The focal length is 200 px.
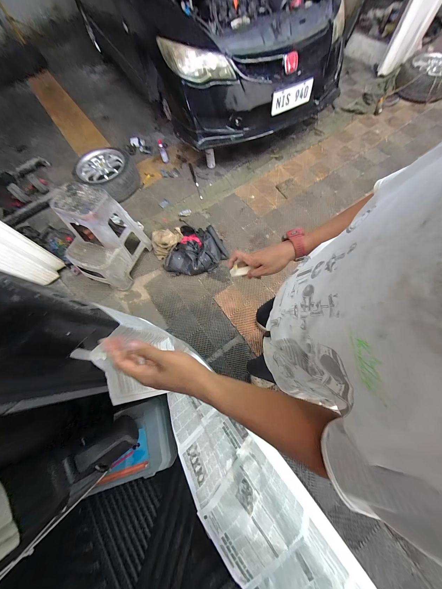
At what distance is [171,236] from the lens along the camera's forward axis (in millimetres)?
1576

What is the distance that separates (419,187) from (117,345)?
1.452ft

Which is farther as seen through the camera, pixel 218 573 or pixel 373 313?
pixel 218 573

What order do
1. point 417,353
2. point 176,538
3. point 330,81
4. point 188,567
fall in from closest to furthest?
1. point 417,353
2. point 188,567
3. point 176,538
4. point 330,81

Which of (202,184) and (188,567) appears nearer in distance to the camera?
(188,567)

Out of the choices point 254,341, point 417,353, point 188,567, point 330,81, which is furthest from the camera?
point 330,81

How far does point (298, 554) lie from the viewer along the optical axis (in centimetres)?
58.7

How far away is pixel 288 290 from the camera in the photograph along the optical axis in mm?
431

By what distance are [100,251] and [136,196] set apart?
804 millimetres

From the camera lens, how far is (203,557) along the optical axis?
57.1 cm

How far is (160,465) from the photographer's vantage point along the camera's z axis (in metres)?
0.562

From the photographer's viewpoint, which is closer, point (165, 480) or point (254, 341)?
point (165, 480)

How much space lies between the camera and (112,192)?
1.767 m

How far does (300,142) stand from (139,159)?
5.658ft

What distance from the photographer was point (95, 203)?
1172 millimetres

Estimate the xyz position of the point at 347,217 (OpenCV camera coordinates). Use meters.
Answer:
(0.272, -0.166, 0.421)

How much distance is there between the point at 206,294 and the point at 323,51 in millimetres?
2078

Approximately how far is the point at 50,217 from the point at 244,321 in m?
2.103

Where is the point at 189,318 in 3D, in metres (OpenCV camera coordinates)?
(-0.248, 0.182, 1.505)

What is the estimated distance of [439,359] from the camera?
15.3 centimetres

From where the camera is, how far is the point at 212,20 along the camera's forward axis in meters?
1.346

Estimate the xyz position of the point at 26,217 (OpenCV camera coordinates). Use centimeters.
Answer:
(-179.8, -71.3, 180.4)

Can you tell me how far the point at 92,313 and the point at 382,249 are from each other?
43.6 cm
